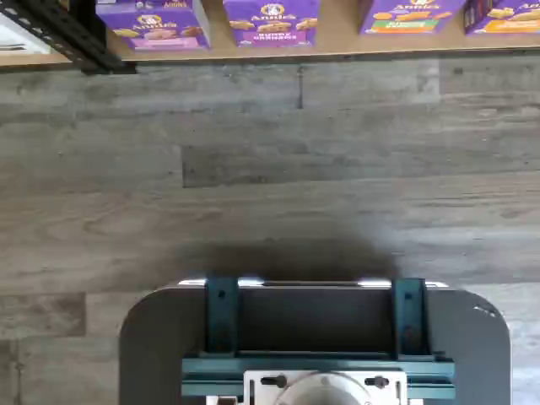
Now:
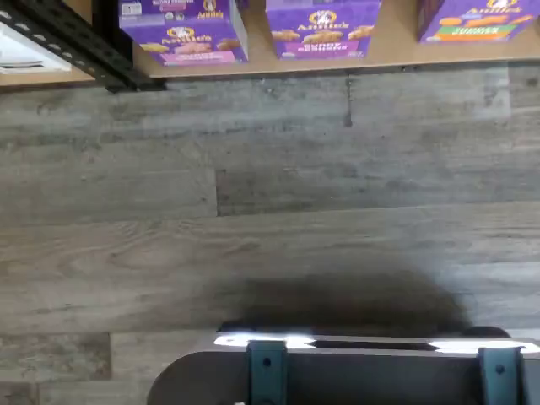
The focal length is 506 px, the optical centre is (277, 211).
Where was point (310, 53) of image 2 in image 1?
[264, 41]
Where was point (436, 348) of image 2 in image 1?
[360, 285]
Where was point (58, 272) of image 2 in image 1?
[36, 238]
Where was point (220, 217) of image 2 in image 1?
[186, 188]
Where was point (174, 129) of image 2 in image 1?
[143, 109]
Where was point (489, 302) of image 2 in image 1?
[420, 262]
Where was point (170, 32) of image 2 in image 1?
[140, 19]
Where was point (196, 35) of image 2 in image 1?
[163, 22]
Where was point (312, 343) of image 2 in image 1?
[261, 284]
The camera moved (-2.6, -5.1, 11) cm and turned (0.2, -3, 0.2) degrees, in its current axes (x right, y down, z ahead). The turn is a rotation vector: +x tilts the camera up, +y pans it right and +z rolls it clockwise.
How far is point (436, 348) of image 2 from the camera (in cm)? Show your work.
In image 1: (360, 285)
Lens distortion: small
With the camera's turn undone = (360, 285) rotated by (-0.2, 3, -0.2) degrees = (388, 287)
Parallax in y = 287 - 348 = -61 px
Pixels from centre = 287 - 211 = 76 px
Depth = (focal length * move down - pixels from centre * move ahead) / parallax = (506 * (-5.1) - 76 * 11) / (-61) = (-2580.6 - 836) / (-61) = -3416.6 / (-61) = 56.0 cm
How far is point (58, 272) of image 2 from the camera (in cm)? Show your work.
In image 1: (36, 238)
Lens distortion: small
With the camera's turn undone = (36, 238) rotated by (-0.2, 3, -0.2) degrees = (68, 240)
Parallax in y = 240 - 272 = -32 px
Pixels from centre = 240 - 211 = 29 px
Depth = (focal length * move down - pixels from centre * move ahead) / parallax = (506 * (-5.1) - 29 * 11) / (-32) = (-2580.6 - 319) / (-32) = -2899.6 / (-32) = 90.6 cm
